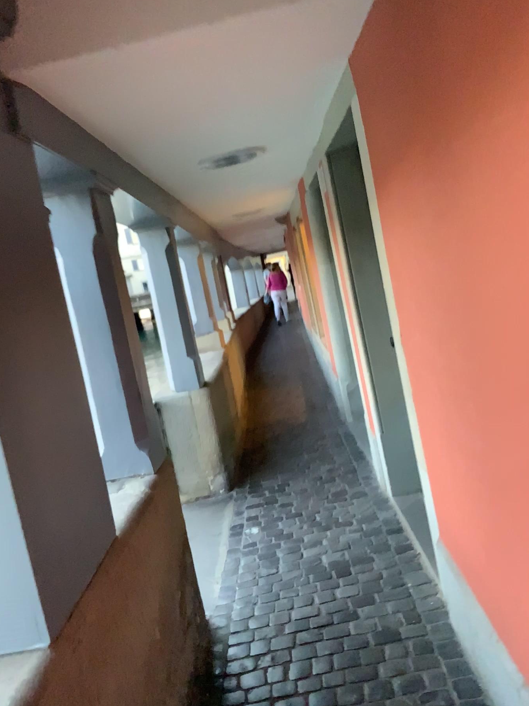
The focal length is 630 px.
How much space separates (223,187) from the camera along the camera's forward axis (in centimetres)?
434

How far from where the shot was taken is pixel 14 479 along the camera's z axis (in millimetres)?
1300

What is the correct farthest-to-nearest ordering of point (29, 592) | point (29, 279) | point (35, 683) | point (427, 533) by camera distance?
point (427, 533), point (29, 279), point (29, 592), point (35, 683)

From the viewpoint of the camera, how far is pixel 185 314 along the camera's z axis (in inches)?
170

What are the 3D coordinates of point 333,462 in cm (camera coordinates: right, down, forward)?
(47, 75, 437)

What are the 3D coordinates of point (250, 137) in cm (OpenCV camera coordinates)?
(-7, -101, 294)

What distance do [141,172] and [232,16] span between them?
173 cm

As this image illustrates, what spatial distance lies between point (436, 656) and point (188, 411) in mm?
2462

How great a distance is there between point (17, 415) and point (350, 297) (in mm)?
2491

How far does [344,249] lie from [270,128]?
93 centimetres

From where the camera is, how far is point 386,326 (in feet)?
11.1

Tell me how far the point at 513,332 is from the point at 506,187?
26 centimetres

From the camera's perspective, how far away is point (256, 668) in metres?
2.32

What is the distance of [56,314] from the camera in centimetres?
169

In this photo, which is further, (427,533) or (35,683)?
(427,533)

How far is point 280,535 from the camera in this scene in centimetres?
347

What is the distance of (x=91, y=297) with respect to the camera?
2381 mm

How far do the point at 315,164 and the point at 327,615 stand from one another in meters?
2.60

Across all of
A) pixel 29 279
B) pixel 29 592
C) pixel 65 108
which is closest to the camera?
pixel 29 592

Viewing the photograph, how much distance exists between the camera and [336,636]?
241 cm

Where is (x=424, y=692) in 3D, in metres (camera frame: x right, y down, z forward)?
(0.51, 1.08, 2.02)

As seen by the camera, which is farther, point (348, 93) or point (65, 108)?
point (348, 93)

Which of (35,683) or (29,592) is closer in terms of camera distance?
(35,683)
